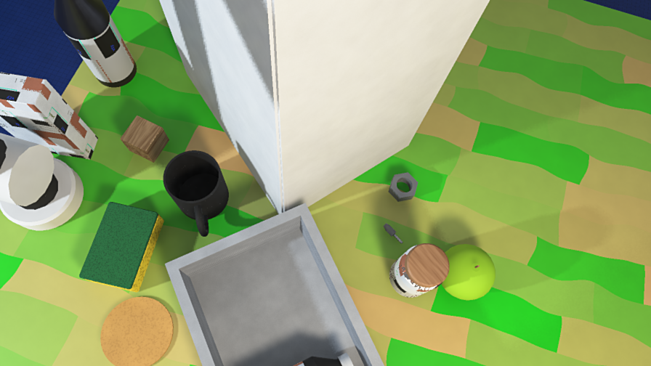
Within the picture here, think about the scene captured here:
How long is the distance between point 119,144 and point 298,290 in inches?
14.26

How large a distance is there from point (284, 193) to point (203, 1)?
10.09 inches

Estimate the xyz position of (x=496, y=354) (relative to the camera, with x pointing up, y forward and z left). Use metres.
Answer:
(-0.244, 0.661, -0.243)

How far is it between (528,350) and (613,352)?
12.7cm

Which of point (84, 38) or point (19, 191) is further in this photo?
point (84, 38)

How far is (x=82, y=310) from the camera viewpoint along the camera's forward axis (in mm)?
644

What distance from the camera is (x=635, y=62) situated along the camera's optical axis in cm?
85.7

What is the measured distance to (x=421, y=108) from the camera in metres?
0.63

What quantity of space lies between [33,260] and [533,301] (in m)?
0.73

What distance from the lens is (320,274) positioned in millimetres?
680

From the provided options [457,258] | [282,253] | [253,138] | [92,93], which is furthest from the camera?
[92,93]

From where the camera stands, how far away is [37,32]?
5.518 feet

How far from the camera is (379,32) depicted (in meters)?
0.37

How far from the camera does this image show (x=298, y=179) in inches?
22.58

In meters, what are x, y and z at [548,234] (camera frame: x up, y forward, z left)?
(-0.081, 0.729, -0.349)

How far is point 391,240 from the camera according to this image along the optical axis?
708 millimetres

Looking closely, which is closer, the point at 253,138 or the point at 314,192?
the point at 253,138
